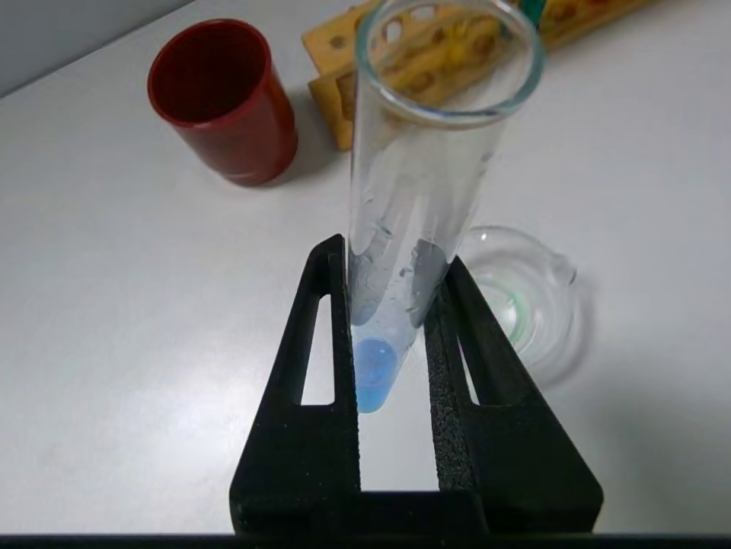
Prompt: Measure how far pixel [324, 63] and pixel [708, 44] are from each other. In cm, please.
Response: Roughly 28.0 centimetres.

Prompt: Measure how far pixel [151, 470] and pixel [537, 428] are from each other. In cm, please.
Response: Roughly 31.6 centimetres.

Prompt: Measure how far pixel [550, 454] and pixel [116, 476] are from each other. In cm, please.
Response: Roughly 33.6 centimetres.

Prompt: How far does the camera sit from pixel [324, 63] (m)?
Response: Maybe 0.292 metres.

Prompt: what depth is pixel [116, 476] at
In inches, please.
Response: Its depth is about 12.7 inches.

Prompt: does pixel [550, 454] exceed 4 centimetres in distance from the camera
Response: Yes

